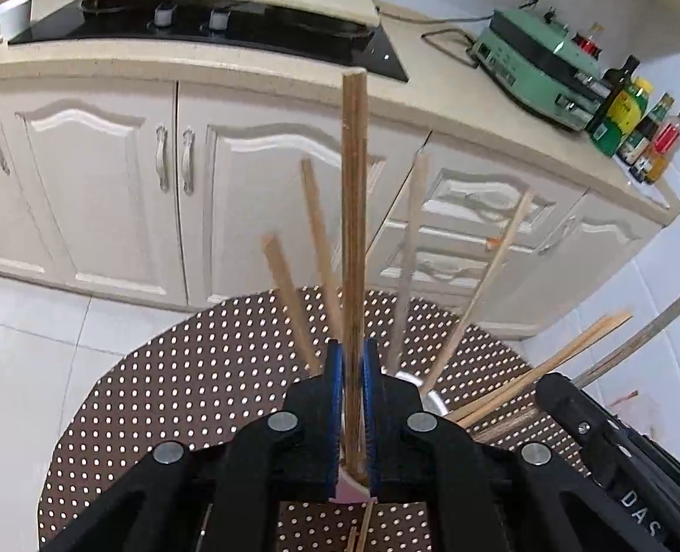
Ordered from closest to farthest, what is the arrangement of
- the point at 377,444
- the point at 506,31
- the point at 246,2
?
the point at 377,444 < the point at 246,2 < the point at 506,31

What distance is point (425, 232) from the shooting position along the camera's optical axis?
75.5 centimetres

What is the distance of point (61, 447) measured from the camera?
211mm

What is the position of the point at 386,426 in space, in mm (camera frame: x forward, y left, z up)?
(79, -10, -34)

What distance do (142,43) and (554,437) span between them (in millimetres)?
773

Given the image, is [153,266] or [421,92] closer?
[421,92]

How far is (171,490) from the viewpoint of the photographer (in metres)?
0.058

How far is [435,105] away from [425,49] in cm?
30.8

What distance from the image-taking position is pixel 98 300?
962mm

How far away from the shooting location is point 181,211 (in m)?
0.670

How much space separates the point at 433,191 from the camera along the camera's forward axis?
25.99 inches

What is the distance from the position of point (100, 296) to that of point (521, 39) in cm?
132.0

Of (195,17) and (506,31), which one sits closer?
(195,17)

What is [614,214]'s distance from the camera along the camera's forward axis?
0.711 metres

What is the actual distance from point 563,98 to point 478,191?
292 millimetres

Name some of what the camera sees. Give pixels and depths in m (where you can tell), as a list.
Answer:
- kitchen counter [229,69]: 0.437 m
- dotted brown round table [158,416]: 0.257 m
- brown chopstick [354,201]: 0.111 m
- pink cup [349,487]
- green appliance [535,64]: 0.591 m
- white mug [12,12]

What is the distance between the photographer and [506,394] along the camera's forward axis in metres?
0.176

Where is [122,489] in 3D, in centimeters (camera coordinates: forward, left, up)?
(5.5, 4.3, -4.3)
